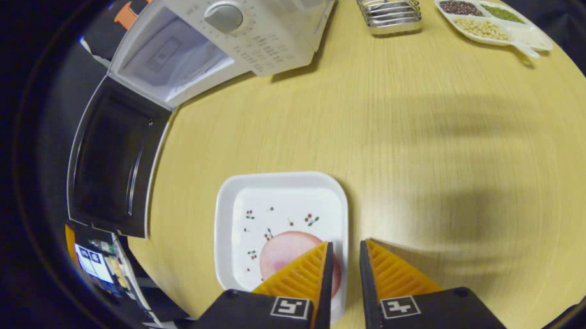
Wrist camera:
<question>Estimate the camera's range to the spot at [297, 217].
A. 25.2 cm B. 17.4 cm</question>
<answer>B. 17.4 cm</answer>
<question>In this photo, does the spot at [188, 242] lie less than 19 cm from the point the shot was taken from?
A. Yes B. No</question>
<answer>B. No</answer>
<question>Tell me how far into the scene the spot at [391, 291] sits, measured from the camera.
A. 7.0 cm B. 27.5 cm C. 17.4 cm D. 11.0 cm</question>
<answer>A. 7.0 cm</answer>
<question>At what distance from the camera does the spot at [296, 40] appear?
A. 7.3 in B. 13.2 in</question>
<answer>A. 7.3 in</answer>
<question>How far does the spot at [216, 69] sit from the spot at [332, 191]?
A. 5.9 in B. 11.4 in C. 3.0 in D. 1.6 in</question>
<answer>B. 11.4 in</answer>
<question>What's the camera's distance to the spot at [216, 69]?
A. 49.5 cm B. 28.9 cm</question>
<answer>B. 28.9 cm</answer>
